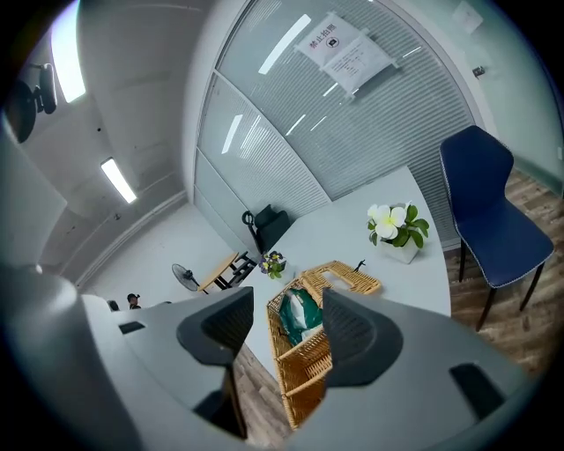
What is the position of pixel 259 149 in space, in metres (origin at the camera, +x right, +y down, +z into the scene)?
(-0.220, -0.658, 1.081)

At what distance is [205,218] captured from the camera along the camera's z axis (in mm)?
3332

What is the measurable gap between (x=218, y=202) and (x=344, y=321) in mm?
2498

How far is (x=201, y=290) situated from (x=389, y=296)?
2460 mm

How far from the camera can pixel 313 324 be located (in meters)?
0.214

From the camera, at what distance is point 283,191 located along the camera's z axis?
123.1 centimetres

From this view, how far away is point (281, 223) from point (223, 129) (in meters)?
1.175

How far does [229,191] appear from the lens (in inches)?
70.03

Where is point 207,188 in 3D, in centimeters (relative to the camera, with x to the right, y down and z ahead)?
(-136.8, -63.2, 214.0)

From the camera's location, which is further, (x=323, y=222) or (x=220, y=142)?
(x=220, y=142)

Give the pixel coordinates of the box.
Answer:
[309,359]

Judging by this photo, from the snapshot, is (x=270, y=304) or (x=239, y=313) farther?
(x=270, y=304)

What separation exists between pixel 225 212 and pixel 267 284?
201.6 cm

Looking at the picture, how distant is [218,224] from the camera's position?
2876mm

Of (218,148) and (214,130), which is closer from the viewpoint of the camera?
(214,130)

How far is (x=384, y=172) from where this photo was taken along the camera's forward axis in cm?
67.5

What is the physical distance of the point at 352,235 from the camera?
1.588 feet

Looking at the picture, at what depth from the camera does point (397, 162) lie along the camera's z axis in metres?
0.599
